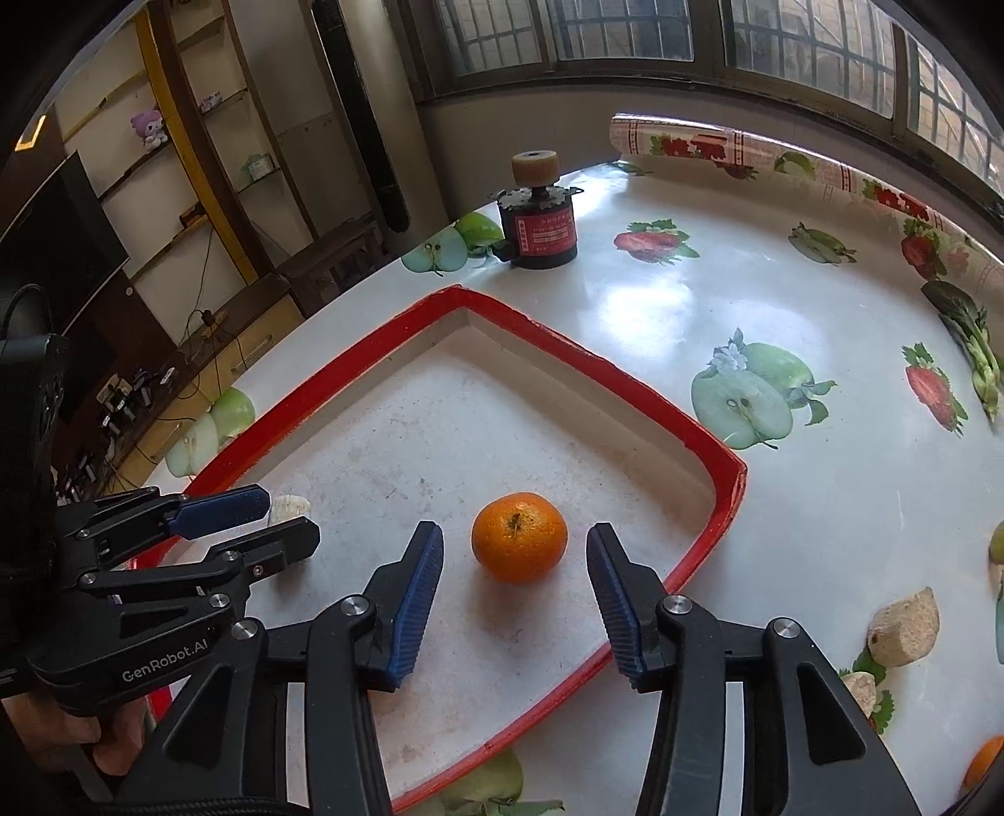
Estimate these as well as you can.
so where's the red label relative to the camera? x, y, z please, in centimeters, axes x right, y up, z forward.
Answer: (2.8, 14.8, 26.2)
